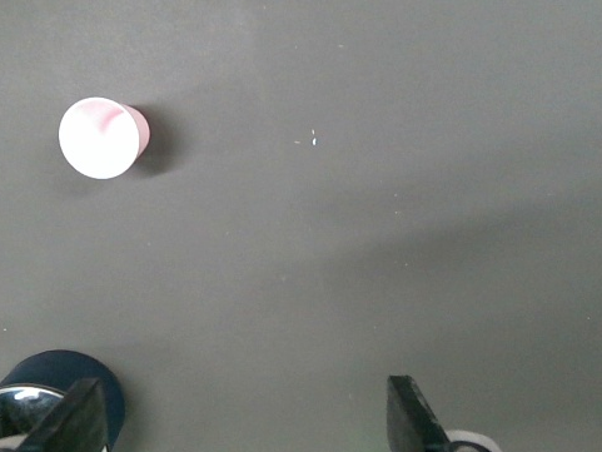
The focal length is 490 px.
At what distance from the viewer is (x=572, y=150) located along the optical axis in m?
0.553

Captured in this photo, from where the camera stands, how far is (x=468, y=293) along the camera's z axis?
0.595m

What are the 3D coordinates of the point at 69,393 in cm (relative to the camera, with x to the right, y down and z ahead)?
(-6.5, 4.7, 13.2)

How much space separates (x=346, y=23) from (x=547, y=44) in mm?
215

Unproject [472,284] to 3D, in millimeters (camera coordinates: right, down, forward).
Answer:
(206, 71, 592)

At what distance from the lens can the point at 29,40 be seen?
493 millimetres

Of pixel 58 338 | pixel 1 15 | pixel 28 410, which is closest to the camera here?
pixel 1 15

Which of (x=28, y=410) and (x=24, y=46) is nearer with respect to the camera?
(x=24, y=46)

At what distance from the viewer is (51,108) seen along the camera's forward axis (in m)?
0.513

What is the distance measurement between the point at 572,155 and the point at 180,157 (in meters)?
0.438

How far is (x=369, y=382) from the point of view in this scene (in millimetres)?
623

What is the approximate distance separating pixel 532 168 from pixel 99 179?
489 mm

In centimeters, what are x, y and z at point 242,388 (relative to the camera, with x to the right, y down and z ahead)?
(-7.6, 20.9, 61.8)

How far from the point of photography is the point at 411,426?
124 millimetres

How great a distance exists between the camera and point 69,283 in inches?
22.36

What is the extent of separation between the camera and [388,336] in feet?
1.988

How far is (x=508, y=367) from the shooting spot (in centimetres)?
62.5

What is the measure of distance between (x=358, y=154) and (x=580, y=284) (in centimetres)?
31.7

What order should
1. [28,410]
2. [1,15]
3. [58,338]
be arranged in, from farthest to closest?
1. [58,338]
2. [28,410]
3. [1,15]

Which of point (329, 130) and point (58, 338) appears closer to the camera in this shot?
point (329, 130)

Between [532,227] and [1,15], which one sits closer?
[1,15]

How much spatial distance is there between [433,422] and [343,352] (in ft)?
1.639

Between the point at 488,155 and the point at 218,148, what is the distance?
301 millimetres
